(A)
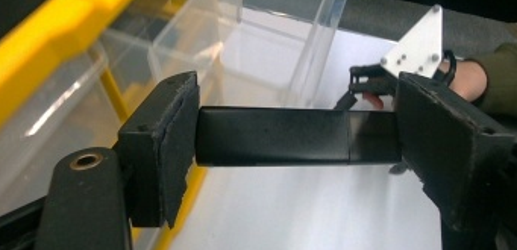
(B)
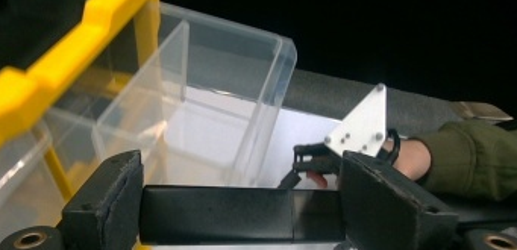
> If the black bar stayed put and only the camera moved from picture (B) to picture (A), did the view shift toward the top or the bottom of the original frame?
the bottom
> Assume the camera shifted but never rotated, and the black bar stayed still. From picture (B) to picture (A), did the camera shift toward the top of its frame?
no
